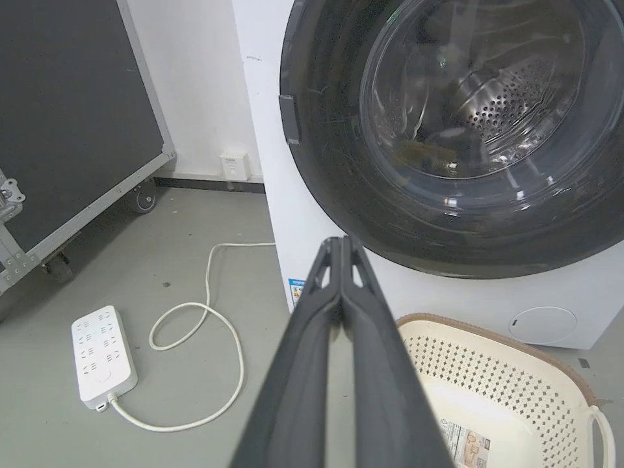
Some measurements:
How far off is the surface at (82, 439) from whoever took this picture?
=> The distance from the camera to the surface at (82, 439) is 586 millimeters.
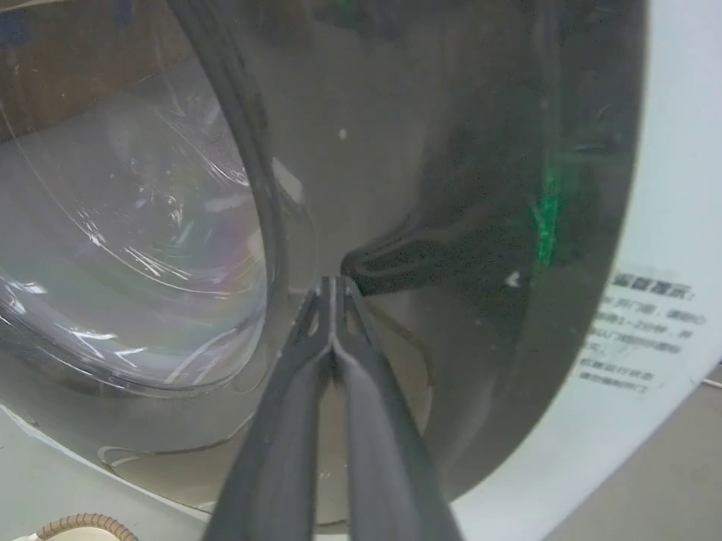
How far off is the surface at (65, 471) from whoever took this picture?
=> The distance from the camera to the surface at (65, 471) is 476 millimeters.
